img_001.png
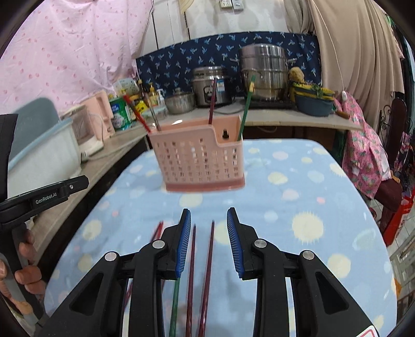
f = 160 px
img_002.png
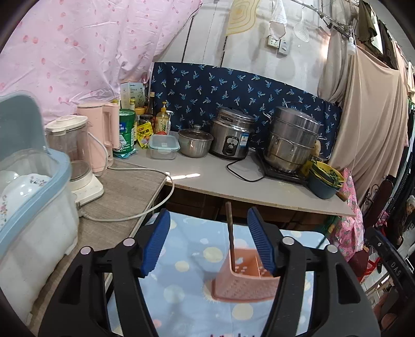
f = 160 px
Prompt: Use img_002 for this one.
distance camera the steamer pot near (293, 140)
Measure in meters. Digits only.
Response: 0.708

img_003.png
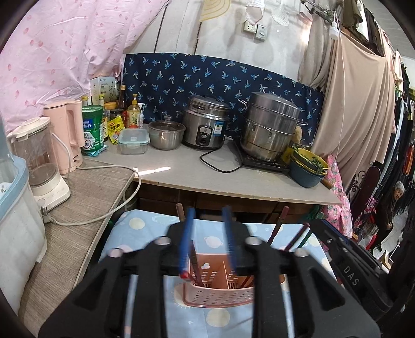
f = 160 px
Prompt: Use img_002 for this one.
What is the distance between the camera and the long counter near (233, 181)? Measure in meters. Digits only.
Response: 0.696

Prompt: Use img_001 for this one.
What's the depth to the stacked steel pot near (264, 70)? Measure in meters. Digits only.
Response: 0.659

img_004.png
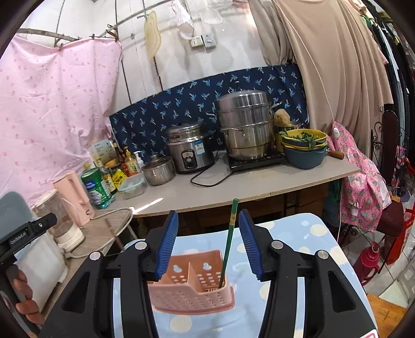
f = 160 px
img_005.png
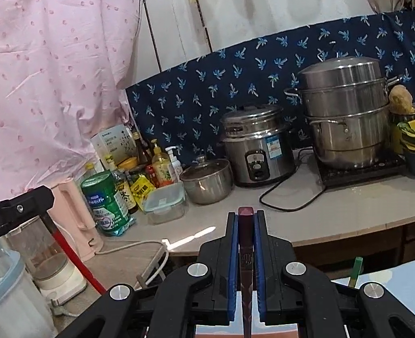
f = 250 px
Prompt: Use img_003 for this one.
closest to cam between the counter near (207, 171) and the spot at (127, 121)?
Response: counter near (207, 171)

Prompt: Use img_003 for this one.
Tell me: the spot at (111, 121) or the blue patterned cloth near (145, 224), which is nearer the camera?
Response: blue patterned cloth near (145, 224)

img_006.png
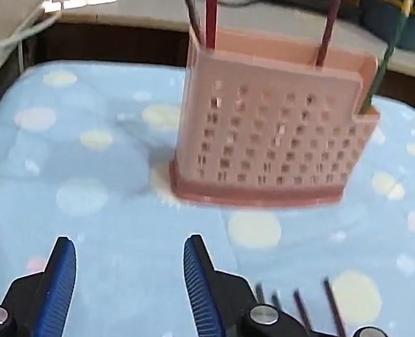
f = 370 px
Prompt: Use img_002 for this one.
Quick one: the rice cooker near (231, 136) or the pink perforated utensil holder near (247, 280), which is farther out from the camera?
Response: rice cooker

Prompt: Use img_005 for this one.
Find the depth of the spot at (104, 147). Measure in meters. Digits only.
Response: 1.065

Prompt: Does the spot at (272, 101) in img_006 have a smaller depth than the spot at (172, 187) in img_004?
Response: Yes.

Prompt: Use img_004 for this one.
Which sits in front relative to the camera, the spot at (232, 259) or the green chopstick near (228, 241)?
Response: green chopstick near (228, 241)

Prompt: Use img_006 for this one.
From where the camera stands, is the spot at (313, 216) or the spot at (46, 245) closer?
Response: spot at (46, 245)

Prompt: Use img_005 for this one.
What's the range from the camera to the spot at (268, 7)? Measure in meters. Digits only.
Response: 0.967

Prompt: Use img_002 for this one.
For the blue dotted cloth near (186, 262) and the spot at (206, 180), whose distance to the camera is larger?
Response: spot at (206, 180)

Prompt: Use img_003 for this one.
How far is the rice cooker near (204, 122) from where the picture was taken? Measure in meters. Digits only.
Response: 0.764

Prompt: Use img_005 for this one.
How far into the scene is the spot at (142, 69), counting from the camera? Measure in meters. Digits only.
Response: 1.251

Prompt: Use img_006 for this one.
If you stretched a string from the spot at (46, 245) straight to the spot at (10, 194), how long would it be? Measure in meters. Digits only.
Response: 0.070

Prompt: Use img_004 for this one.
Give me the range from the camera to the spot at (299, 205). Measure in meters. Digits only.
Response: 0.718

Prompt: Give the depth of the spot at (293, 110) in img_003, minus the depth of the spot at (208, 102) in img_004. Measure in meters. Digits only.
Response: -0.339

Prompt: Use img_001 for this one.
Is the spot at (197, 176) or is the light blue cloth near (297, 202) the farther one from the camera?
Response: spot at (197, 176)

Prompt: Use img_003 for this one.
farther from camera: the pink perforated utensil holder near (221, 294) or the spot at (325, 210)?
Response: spot at (325, 210)

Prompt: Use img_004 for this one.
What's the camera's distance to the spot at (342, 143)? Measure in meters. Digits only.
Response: 0.688

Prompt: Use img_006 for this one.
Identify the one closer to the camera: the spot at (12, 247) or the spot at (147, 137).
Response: spot at (12, 247)

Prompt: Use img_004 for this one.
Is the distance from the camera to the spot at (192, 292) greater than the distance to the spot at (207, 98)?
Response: No.

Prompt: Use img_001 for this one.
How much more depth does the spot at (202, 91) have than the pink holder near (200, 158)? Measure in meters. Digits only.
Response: 0.554

